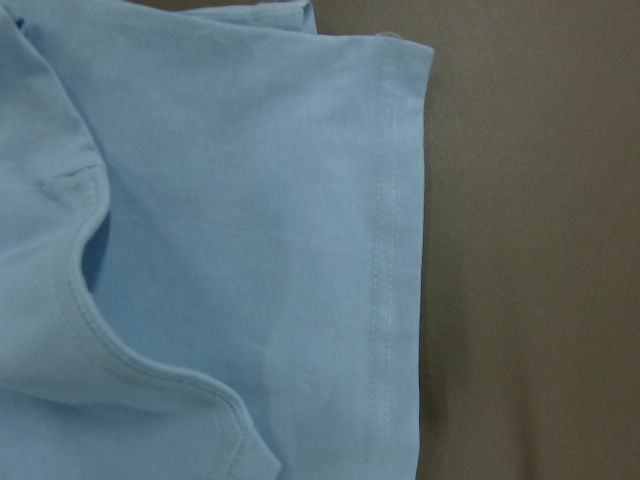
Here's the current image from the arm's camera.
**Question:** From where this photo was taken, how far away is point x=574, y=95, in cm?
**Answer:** 20.1 cm

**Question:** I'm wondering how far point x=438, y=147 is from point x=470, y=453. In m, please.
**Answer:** 0.122 m

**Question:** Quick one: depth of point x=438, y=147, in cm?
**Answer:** 19.6 cm

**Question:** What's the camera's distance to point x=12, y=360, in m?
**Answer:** 0.136 m

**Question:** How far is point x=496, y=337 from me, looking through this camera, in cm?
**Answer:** 18.3 cm

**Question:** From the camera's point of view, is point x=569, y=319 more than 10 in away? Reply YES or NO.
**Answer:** NO

